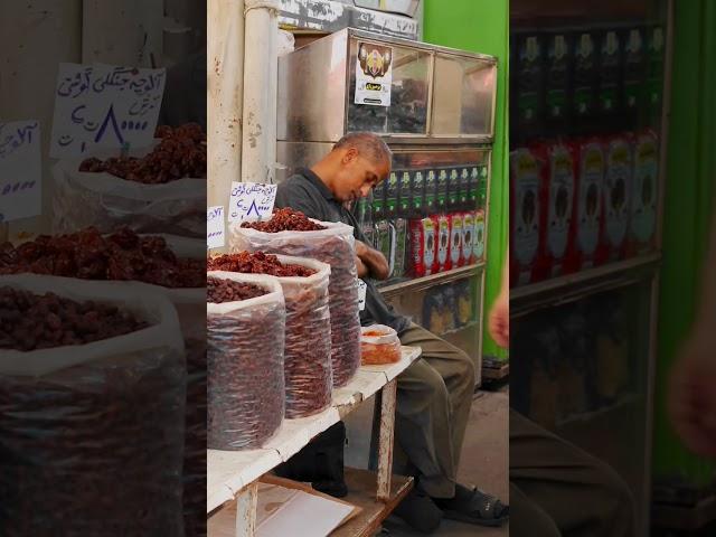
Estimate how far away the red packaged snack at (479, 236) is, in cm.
432.0
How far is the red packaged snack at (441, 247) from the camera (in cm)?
401.6
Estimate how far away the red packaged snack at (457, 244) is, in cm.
412.5
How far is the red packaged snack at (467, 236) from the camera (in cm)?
421.9
